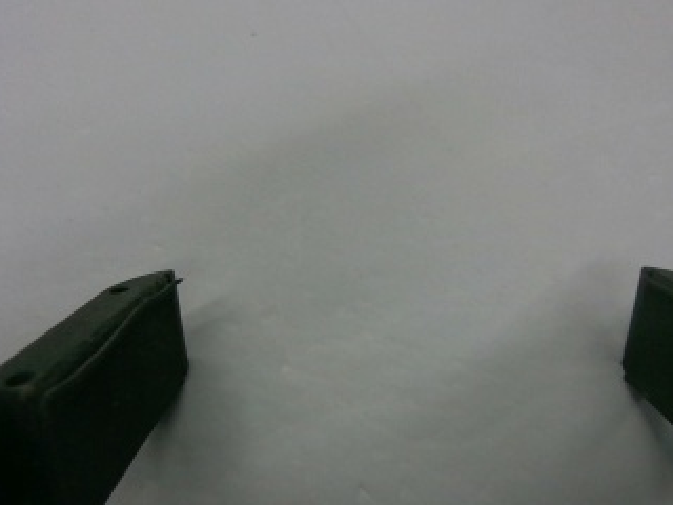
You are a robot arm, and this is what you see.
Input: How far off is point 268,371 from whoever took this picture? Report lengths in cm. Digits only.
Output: 9.7
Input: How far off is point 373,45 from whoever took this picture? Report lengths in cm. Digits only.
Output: 13.5
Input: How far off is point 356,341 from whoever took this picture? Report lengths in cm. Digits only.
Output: 9.9
